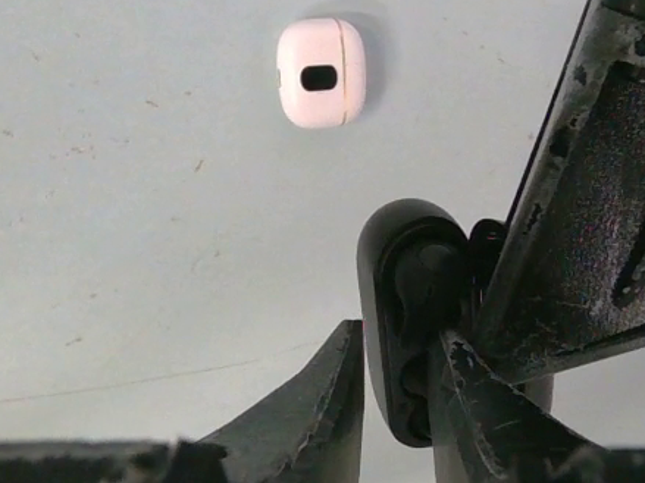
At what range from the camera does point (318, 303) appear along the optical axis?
1.268ft

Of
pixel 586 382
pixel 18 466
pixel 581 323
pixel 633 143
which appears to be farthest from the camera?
pixel 586 382

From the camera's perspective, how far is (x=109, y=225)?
0.33 metres

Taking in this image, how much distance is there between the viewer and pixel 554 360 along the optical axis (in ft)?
0.40

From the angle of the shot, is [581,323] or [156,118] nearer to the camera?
[581,323]

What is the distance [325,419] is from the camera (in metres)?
0.09

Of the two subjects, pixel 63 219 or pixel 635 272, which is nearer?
pixel 635 272

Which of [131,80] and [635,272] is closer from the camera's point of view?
[635,272]

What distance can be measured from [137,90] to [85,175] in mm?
47

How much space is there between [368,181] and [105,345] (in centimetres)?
16.9

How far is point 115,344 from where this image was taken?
0.35 metres

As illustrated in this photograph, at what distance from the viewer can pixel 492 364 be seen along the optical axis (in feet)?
0.42

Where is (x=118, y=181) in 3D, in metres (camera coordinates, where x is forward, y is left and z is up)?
(0.322, 0.098, 0.029)

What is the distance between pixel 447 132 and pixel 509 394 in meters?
0.30

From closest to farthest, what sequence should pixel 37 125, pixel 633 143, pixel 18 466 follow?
pixel 18 466 < pixel 633 143 < pixel 37 125

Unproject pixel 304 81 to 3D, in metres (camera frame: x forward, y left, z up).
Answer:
(0.316, 0.008, 0.079)

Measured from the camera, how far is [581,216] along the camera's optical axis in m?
0.10

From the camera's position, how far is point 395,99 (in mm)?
361

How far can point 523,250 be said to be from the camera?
108 mm

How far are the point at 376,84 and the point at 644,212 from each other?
0.27 meters

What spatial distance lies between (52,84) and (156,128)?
4.8 cm

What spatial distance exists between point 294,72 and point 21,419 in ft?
0.74

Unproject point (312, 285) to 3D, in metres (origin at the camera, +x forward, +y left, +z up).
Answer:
(0.381, 0.005, -0.026)
